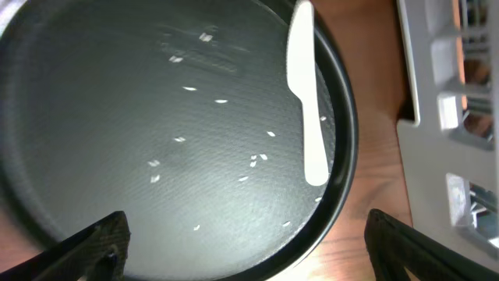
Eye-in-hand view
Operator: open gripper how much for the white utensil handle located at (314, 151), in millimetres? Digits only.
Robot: 19
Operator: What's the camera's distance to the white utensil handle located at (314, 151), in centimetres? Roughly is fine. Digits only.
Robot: 25
